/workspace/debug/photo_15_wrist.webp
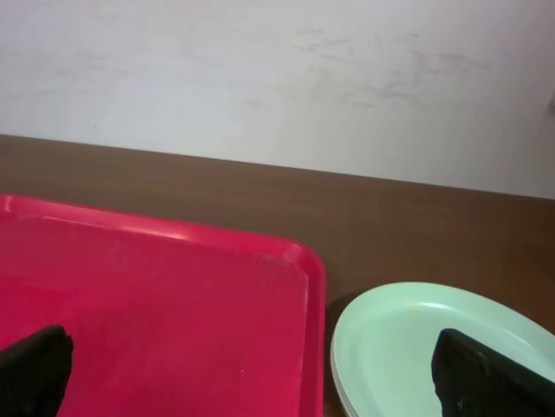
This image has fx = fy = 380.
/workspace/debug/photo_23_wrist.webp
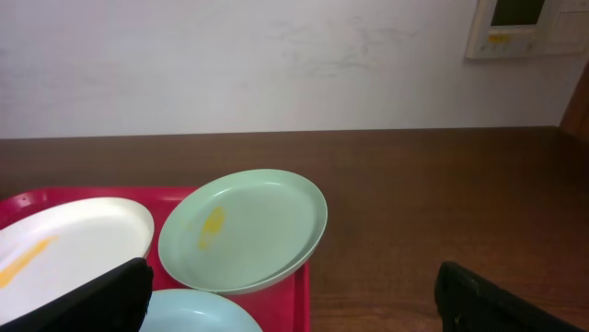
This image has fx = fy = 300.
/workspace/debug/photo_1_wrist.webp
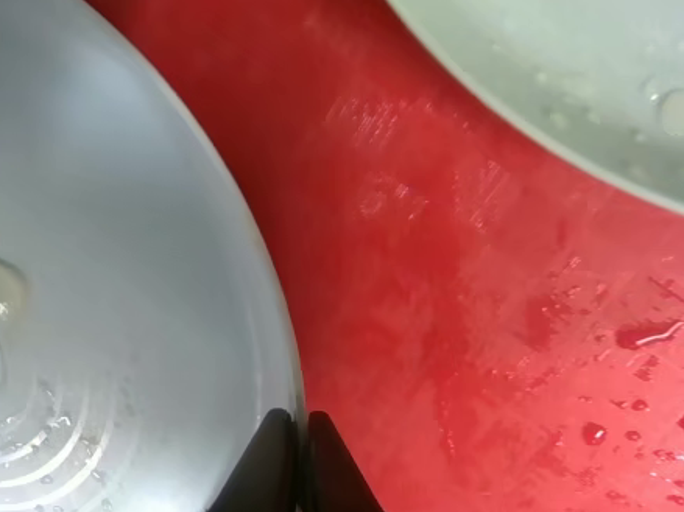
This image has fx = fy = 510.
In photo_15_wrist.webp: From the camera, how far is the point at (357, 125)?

About 23.2 inches

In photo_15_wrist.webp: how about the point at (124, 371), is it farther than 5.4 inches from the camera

Yes

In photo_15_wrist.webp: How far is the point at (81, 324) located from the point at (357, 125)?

About 18.1 inches

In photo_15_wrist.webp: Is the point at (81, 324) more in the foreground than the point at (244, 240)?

Yes

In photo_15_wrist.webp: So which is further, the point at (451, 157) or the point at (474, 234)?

The point at (451, 157)

